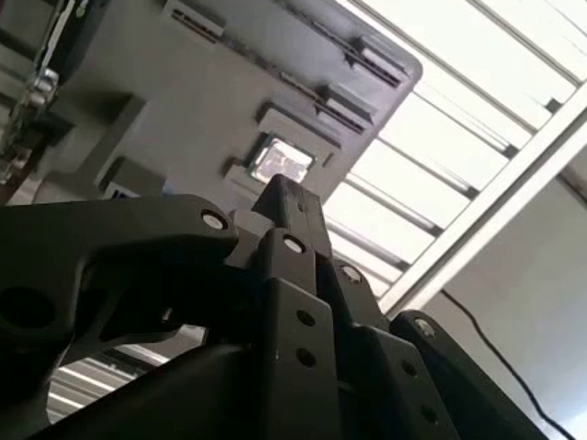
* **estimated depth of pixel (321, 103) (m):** 0.35
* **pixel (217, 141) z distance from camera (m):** 0.37
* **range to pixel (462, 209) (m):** 0.41
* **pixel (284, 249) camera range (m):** 0.11
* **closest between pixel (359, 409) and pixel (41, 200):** pixel (359, 409)
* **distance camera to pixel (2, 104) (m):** 0.36
